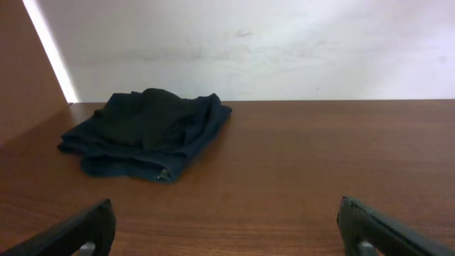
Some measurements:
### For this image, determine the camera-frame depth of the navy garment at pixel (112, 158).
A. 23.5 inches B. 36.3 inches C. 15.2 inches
C. 15.2 inches

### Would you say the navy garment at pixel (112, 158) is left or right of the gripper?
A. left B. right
A. left

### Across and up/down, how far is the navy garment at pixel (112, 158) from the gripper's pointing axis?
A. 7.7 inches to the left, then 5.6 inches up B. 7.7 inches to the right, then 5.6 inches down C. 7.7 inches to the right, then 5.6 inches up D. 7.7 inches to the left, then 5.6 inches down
D. 7.7 inches to the left, then 5.6 inches down

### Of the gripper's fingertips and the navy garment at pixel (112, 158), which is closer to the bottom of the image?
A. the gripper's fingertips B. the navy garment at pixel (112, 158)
A. the gripper's fingertips

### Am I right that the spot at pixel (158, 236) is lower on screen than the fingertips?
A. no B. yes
B. yes

